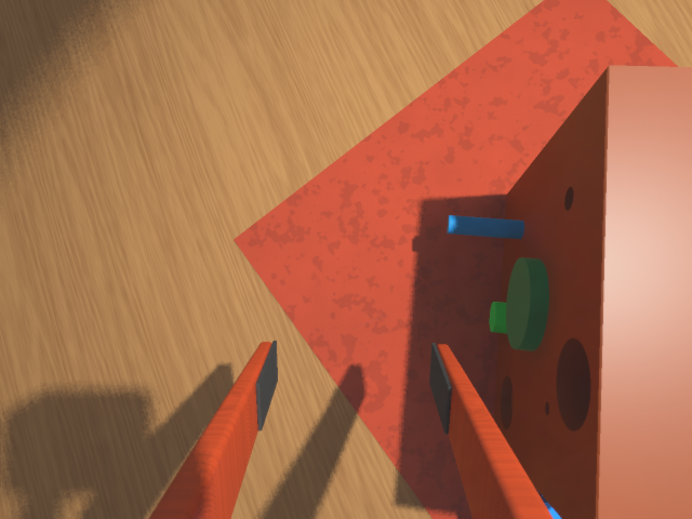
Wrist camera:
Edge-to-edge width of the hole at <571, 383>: 29 millimeters
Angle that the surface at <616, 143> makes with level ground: 0°
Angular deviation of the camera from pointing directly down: 11°
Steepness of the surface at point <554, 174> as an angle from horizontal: 90°
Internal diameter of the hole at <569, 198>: 9 millimeters
